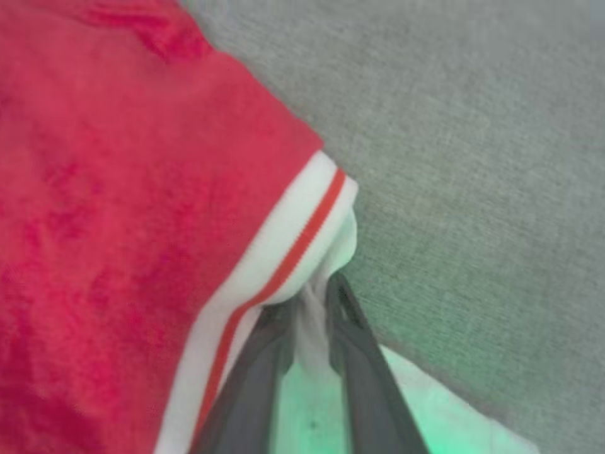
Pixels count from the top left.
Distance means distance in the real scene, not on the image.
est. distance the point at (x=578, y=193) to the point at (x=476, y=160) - 4.7cm
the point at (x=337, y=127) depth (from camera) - 11.5cm
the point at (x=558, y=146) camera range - 12.2cm
